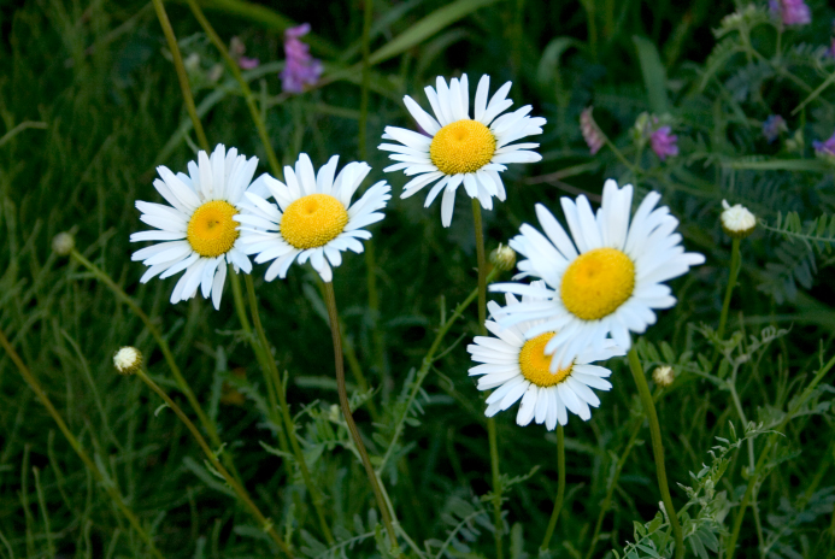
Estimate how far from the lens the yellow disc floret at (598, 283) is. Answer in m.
0.278
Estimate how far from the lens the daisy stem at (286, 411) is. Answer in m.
0.354
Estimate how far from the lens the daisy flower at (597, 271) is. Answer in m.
0.279
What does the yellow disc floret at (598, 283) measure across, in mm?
15
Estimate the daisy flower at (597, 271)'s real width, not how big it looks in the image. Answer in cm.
4.6
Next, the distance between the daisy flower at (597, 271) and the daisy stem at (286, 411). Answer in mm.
116
